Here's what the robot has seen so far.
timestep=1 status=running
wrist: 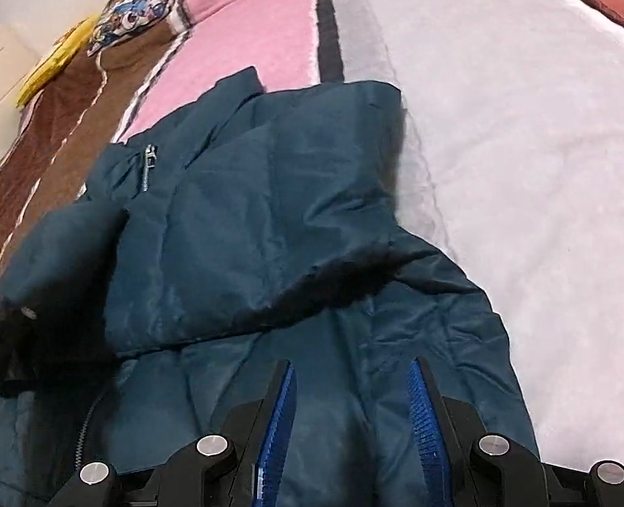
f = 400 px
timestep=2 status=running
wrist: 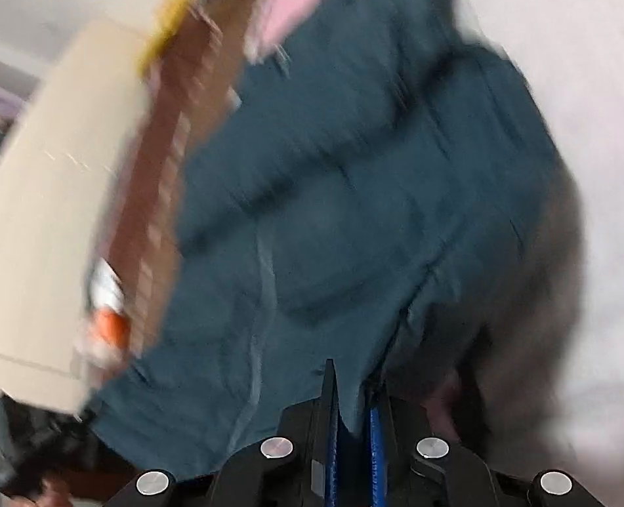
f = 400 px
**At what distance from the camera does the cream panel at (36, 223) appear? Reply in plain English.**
Around 119.5 centimetres.

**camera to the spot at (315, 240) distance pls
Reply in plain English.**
Estimated at 36.1 centimetres.

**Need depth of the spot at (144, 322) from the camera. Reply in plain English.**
About 76.7 centimetres.

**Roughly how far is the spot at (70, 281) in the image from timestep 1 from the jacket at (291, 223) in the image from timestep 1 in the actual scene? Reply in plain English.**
About 16.1 centimetres, straight-line.

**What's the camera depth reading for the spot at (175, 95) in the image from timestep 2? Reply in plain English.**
Approximately 125.7 centimetres.

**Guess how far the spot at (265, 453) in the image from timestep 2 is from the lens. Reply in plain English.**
The spot at (265, 453) in the image from timestep 2 sits about 7.4 centimetres away.

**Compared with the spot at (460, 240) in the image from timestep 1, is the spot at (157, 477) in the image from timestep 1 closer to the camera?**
Yes.

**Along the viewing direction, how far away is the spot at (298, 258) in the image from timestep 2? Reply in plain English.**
It's roughly 37.1 centimetres from the lens.

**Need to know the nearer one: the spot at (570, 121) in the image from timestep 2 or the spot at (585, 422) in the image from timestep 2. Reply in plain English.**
The closer one is the spot at (585, 422) in the image from timestep 2.

